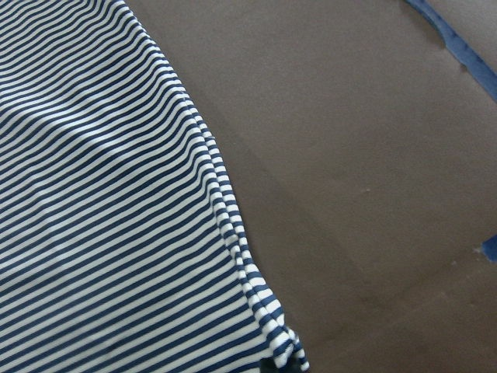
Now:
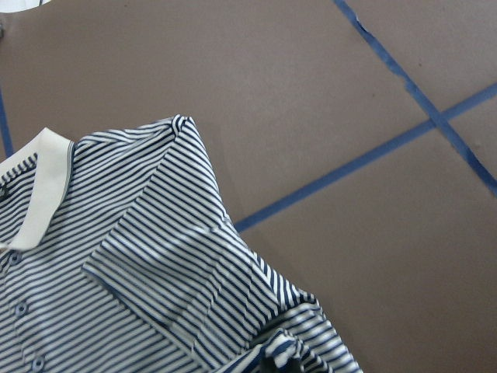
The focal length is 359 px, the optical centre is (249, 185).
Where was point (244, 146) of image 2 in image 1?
out of view
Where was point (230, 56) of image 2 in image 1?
out of view
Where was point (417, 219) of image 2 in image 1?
out of view
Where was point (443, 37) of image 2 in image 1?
out of view
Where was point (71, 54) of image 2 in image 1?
out of view
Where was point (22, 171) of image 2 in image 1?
out of view
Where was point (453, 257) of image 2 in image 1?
out of view
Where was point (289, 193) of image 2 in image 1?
out of view
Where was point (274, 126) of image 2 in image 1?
out of view
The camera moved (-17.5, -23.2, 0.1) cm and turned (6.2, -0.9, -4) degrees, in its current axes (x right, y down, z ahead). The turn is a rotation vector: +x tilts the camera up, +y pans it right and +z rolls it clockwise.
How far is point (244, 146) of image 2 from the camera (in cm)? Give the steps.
Same point in image 1: out of view, so can't triangulate
Depth ~ 35.0 cm
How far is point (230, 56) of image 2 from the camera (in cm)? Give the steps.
Same point in image 1: out of view, so can't triangulate
Depth ~ 39.3 cm
